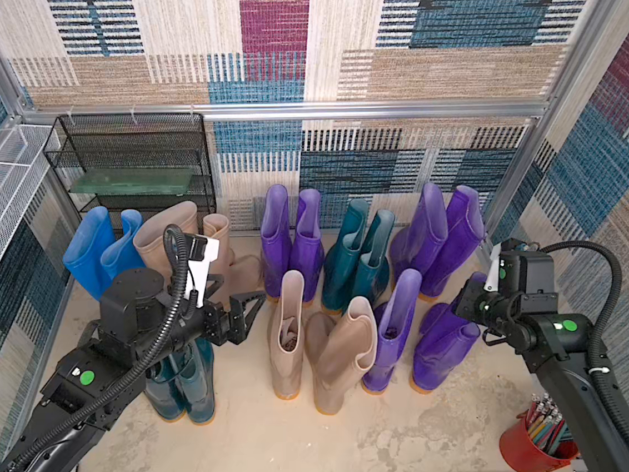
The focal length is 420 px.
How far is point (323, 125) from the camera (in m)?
1.015
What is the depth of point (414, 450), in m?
0.847
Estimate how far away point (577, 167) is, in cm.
89.8
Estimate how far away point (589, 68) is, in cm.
86.8
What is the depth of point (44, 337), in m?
1.061
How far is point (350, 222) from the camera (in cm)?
91.8
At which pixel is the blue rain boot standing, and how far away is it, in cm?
(90, 241), 84.2 cm
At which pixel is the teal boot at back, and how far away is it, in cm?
(340, 260), 86.5 cm
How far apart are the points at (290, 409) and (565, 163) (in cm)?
81.6
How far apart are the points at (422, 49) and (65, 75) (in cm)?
75.2
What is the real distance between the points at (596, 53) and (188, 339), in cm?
97.7
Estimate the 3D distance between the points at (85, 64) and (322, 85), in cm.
50.5
